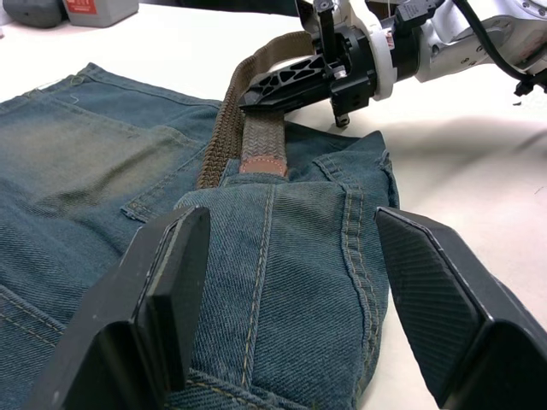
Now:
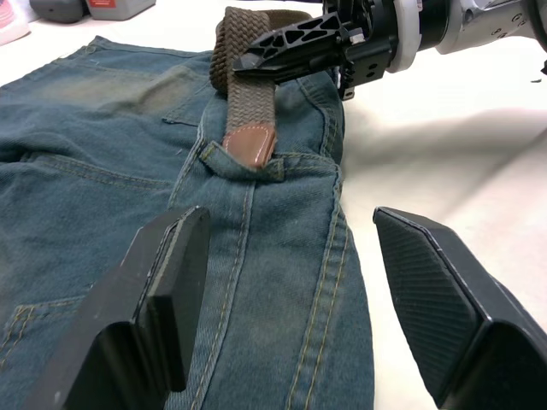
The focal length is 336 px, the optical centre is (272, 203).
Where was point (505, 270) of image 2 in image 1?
hidden
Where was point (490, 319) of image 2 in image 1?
on the gripper
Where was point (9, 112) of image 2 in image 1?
out of view
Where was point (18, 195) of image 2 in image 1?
out of view
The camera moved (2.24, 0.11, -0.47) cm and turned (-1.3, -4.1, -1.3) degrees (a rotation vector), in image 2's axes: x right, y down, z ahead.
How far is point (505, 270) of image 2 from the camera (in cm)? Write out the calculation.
Same point in image 1: hidden, so can't triangulate
Depth by eye ≈ 19.2 cm
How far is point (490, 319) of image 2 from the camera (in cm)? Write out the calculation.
Same point in image 1: it moves with the camera, so can't triangulate
Depth by eye ≈ 5.5 cm
